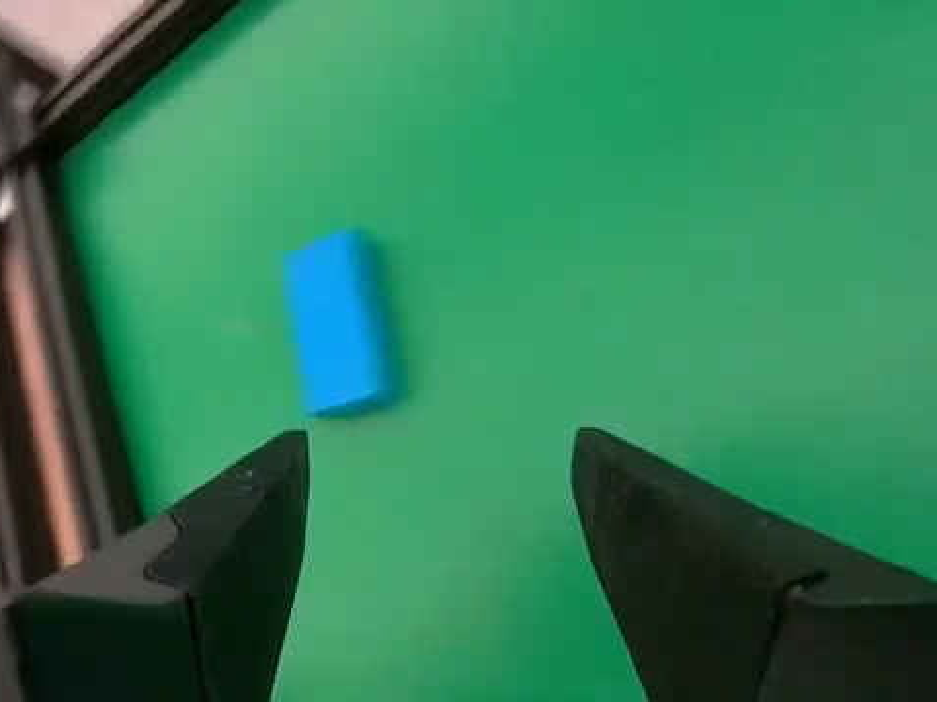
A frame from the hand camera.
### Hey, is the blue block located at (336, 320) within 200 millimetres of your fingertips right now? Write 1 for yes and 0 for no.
1

